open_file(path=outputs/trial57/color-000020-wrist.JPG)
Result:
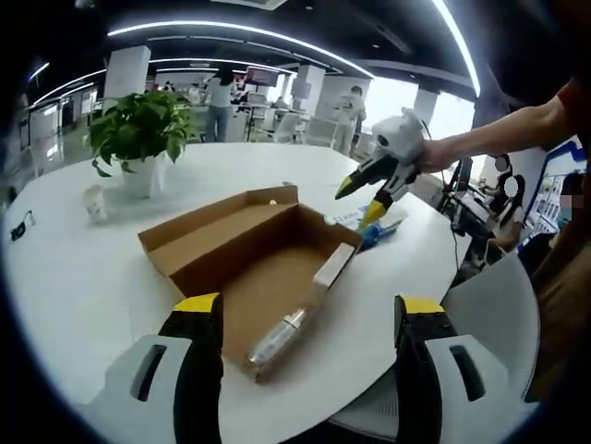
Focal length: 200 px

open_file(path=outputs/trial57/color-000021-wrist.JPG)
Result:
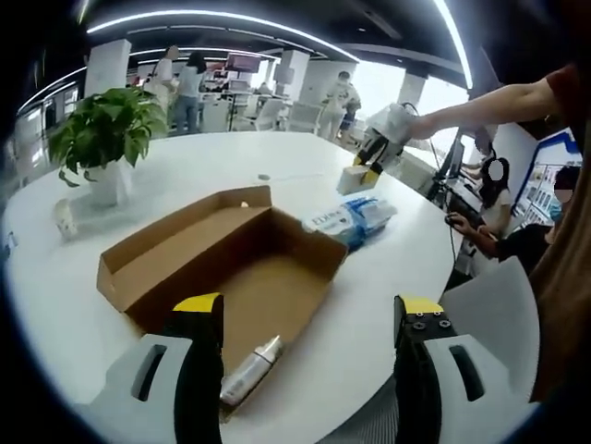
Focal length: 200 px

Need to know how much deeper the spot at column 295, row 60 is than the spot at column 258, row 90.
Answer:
It's 45.4 in farther away.
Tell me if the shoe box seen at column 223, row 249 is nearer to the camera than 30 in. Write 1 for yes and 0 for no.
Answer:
1
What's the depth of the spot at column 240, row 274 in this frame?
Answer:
Looks like 12.1 in.
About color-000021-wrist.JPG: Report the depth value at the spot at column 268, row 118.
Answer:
That's 97.2 in.
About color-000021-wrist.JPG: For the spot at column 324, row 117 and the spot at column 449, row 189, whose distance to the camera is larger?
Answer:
The spot at column 324, row 117 sits farther back.
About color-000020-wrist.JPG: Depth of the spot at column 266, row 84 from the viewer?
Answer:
113.1 in from the camera.
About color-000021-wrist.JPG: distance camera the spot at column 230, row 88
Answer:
About 106.8 in.
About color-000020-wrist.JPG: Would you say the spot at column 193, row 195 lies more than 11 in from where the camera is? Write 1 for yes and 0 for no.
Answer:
1
